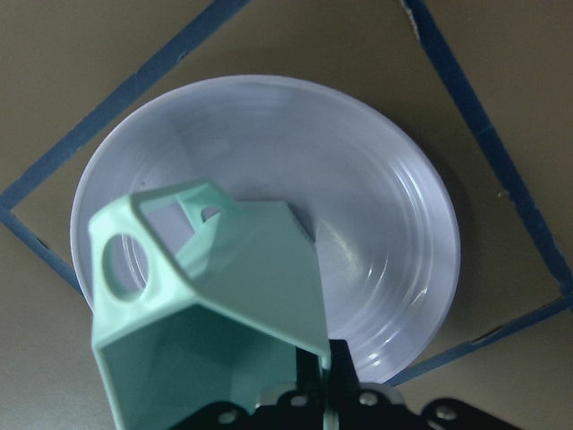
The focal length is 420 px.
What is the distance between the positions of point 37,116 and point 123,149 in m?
0.057

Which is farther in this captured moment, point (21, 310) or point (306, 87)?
point (21, 310)

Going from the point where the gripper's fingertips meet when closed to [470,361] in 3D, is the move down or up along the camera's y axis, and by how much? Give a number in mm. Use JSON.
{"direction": "down", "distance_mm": 36}

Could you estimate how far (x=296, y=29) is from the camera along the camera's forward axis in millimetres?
189

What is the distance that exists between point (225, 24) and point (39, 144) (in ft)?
0.390

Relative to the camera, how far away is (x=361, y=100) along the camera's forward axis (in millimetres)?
201

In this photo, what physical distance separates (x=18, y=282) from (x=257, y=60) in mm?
204

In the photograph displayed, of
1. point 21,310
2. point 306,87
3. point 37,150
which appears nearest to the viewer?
point 306,87

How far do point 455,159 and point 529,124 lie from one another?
0.037 m

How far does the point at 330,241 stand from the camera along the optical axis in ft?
0.759

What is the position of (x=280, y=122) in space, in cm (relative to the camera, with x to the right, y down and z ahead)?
(-0.4, -4.6, 20.0)

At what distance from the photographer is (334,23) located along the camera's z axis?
18.7 centimetres

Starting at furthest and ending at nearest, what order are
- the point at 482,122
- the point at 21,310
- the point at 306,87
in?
the point at 21,310, the point at 482,122, the point at 306,87

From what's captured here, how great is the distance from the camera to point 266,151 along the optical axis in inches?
8.32

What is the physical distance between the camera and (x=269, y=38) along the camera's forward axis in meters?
0.191

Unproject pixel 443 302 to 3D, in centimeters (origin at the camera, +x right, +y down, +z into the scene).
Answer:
(8.1, 4.5, 21.8)

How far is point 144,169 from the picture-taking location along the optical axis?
0.701ft

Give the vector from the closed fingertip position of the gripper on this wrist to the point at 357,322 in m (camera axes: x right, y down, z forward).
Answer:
(0.029, 0.007, 0.090)

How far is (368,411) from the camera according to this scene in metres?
0.108

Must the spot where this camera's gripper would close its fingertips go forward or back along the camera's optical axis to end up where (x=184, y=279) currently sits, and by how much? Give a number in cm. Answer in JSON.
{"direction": "back", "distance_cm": 3.8}

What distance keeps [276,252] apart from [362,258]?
7.7 cm

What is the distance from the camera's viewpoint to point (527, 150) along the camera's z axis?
8.13 inches

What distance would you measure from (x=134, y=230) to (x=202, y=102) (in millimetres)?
84

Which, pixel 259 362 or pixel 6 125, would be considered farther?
pixel 6 125

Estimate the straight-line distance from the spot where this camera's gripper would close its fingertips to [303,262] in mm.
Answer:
44

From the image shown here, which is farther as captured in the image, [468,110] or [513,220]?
[513,220]

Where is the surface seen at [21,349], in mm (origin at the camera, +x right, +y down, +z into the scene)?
(-185, 92, 286)
